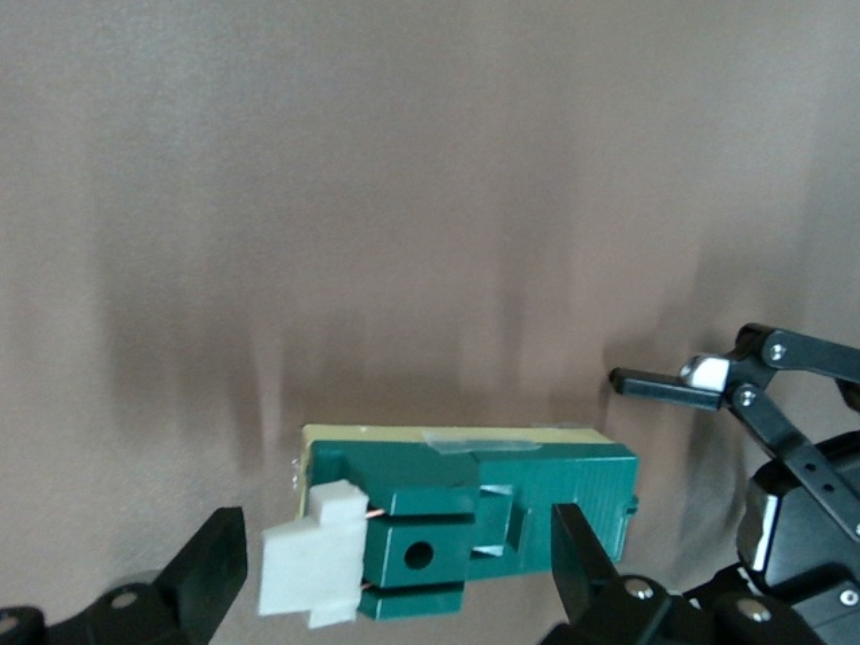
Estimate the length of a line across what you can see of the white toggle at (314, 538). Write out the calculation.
True span ≈ 3.4 cm
Opposite edges: (305, 612), (322, 484)
Apparent span = √((322 - 305)² + (612 - 484)²) = 129 px
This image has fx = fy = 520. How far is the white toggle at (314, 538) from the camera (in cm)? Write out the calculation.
Depth = focal length × true span / apparent span = 520 × 3.4 / 129 = 13.7 cm
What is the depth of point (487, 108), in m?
0.18
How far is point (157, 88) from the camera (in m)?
0.15
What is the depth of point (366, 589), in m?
0.15
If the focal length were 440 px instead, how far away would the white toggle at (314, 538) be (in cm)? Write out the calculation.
Depth = focal length × true span / apparent span = 440 × 3.4 / 129 = 11.6 cm
